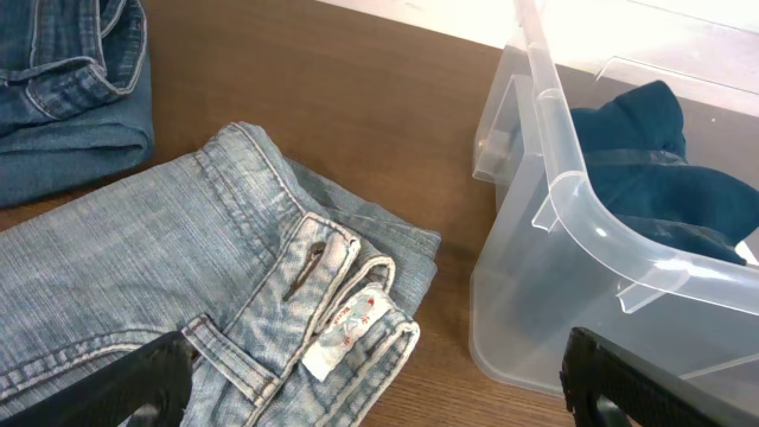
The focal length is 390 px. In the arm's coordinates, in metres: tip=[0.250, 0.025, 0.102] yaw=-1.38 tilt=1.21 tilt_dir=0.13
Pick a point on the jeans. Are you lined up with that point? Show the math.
Jeans: pixel (75, 64)
Going straight down, the gripper lands: below the image
Offset right in the image ≈ -0.180 m
Offset up in the image ≈ 0.182 m
Image right, in the arm's axes = (cos(yaw), sin(yaw)) = (cos(-1.38), sin(-1.38)) = (0.190, -0.982)
Image up, in the arm's axes = (-sin(yaw), cos(yaw)) = (0.982, 0.190)
Move = offset right * image right + offset up * image up = -0.180 * (0.190, -0.982) + 0.182 * (0.982, 0.190) = (0.145, 0.211) m
New position = tip + move = (0.250, 0.025) + (0.145, 0.211) = (0.395, 0.236) m
Distance to move = sqrt(0.145^2 + 0.211^2) = 0.256 m
Lined up (within 0.02 m)? 0.256 >= 0.02, so no
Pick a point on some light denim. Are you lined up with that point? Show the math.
Light denim: pixel (170, 254)
Going straight down, the gripper lands: below the image
Offset right in the image ≈ -0.091 m
Offset up in the image ≈ 0.075 m
Image right, in the arm's axes = (cos(yaw), sin(yaw)) = (cos(-1.38), sin(-1.38)) = (0.190, -0.982)
Image up, in the arm's axes = (-sin(yaw), cos(yaw)) = (0.982, 0.190)
Move = offset right * image right + offset up * image up = -0.091 * (0.190, -0.982) + 0.075 * (0.982, 0.190) = (0.056, 0.104) m
New position = tip + move = (0.250, 0.025) + (0.056, 0.104) = (0.306, 0.129) m
Distance to move = sqrt(0.056^2 + 0.104^2) = 0.118 m
Lined up (within 0.02 m)? 0.118 >= 0.02, so no
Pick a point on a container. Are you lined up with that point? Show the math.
Container: pixel (571, 272)
Going straight down, the gripper lands: below the image
Offset right in the image ≈ 0.079 m
Offset up in the image ≈ 0.044 m
Image right, in the arm's axes = (cos(yaw), sin(yaw)) = (cos(-1.38), sin(-1.38)) = (0.190, -0.982)
Image up, in the arm's axes = (-sin(yaw), cos(yaw)) = (0.982, 0.190)
Move = offset right * image right + offset up * image up = 0.079 * (0.190, -0.982) + 0.044 * (0.982, 0.190) = (0.058, -0.069) m
New position = tip + move = (0.250, 0.025) + (0.058, -0.069) = (0.308, -0.044) m
Distance to move = sqrt(0.058^2 + (-0.069)^2) = 0.090 m
Lined up (within 0.02 m)? 0.090 >= 0.02, so no
